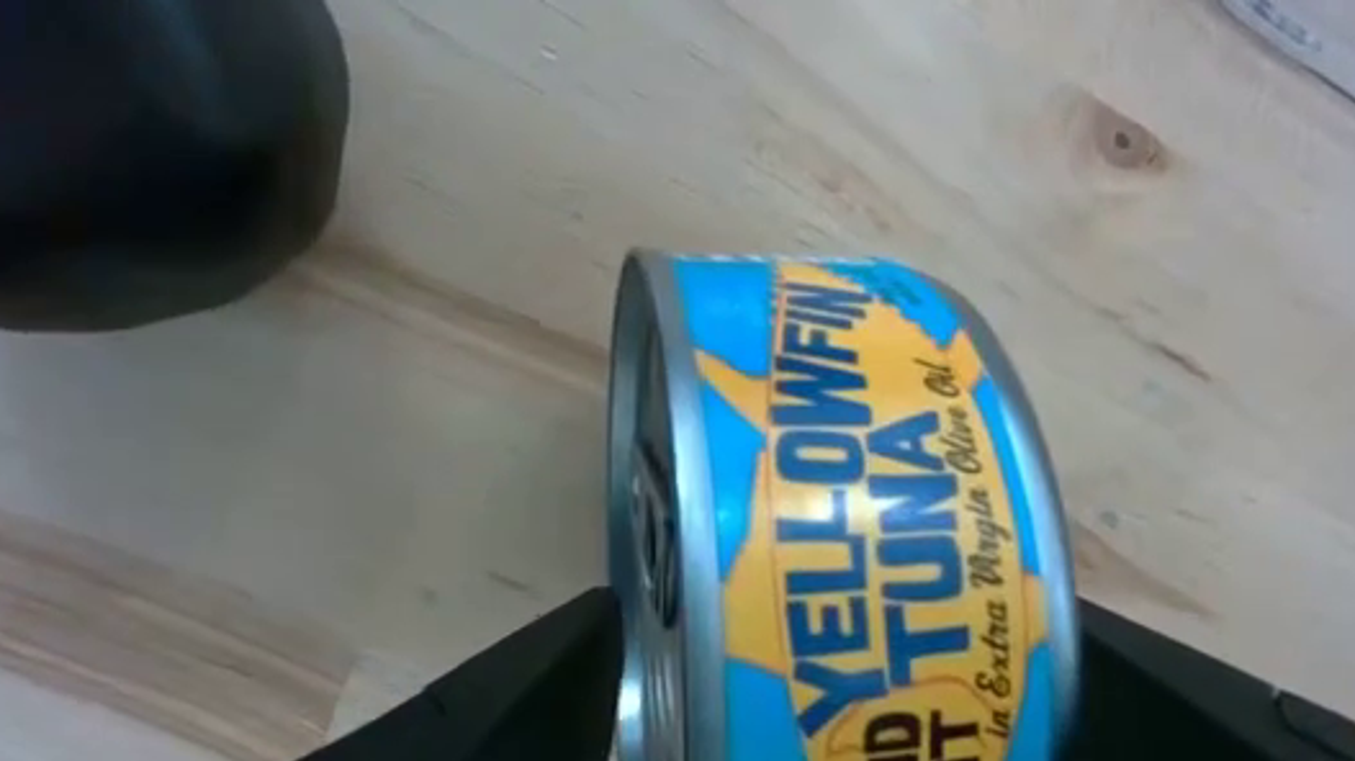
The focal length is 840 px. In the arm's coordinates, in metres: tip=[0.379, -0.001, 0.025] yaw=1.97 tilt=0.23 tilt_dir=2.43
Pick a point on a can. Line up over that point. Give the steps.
Can: at (839, 554)
Spot straight below the gripper: (829, 615)
Offset right in the picture ~ -0.009 m
Offset up in the picture ~ 0.021 m
Picture right, in the arm's axes = (cos(yaw), sin(yaw)) = (cos(1.97), sin(1.97)) = (-0.389, 0.921)
Picture up, in the arm's axes = (-sin(yaw), cos(yaw)) = (-0.921, -0.389)
Move = offset right * picture right + offset up * picture up = -0.009 * (-0.389, 0.921) + 0.021 * (-0.921, -0.389) = (-0.016, -0.016) m
Goal = tip + move = (0.379, -0.001) + (-0.016, -0.016) = (0.363, -0.017) m
Length of the move = sqrt((-0.016)**2 + (-0.016)**2) = 0.023 m
Already lined up (within 0.02 m)? 0.023 >= 0.02, so no
